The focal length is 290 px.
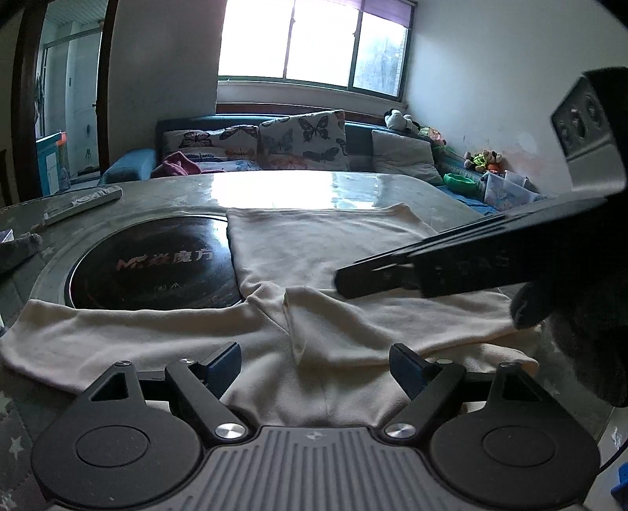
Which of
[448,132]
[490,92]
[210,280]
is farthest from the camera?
[448,132]

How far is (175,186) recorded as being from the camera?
483 mm

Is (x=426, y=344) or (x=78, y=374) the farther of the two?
(x=426, y=344)

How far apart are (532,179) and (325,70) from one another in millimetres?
2177

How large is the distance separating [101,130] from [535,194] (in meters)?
2.987

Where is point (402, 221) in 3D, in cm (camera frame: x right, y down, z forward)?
(13.1, -8.4, 42.7)

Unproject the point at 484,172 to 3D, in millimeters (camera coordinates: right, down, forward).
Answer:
(1359, -840, 1976)

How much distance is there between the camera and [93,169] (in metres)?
2.891

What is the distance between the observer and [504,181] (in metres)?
1.700

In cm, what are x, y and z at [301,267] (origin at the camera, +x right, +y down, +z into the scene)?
(-1.6, -0.8, 28.7)

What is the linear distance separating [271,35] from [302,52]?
14.30 inches

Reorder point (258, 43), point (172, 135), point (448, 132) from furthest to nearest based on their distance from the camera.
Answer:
point (448, 132) → point (258, 43) → point (172, 135)

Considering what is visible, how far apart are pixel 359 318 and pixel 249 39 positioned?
2.905 meters

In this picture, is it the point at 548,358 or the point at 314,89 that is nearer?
the point at 548,358

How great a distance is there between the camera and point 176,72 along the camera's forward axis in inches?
55.24

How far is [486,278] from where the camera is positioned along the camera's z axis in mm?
86

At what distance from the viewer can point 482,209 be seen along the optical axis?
1.725 metres

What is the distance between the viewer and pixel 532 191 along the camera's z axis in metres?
1.711

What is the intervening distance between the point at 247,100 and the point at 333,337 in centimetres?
264.2

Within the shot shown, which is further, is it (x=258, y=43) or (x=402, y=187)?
(x=258, y=43)

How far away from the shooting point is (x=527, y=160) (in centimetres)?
169.4

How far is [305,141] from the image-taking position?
1.808 meters

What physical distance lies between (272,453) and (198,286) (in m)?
0.232
